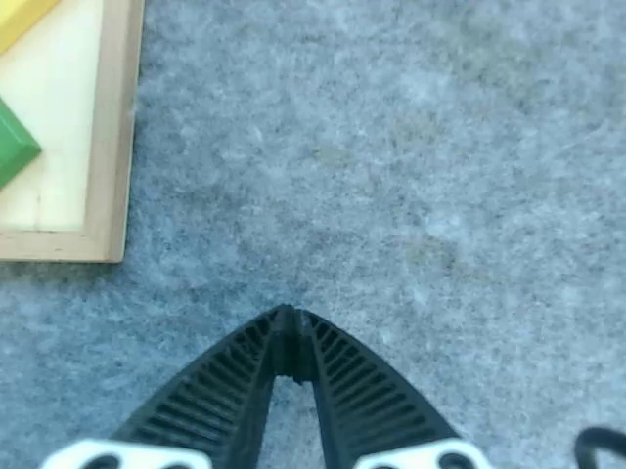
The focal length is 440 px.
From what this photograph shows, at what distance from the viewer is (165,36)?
0.149 metres

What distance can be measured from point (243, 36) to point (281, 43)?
0.043 ft

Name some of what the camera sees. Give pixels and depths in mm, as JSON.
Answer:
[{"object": "tray floor", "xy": [59, 137], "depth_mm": 146}]

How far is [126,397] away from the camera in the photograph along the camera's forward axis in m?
0.136

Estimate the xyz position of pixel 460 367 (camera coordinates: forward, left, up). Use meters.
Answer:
(0.127, -0.039, -0.038)

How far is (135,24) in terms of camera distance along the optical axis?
14.7 centimetres

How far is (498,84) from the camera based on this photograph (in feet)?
0.448

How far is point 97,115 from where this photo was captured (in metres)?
0.140

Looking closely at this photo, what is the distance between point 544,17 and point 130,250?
0.492ft

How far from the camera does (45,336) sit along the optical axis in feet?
0.461

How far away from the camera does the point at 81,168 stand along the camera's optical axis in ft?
0.473

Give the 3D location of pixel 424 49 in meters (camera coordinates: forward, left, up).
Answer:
(0.140, -0.032, 0.059)

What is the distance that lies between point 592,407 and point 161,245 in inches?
5.30

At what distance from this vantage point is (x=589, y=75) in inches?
5.30

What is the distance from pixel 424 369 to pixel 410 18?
0.359 feet
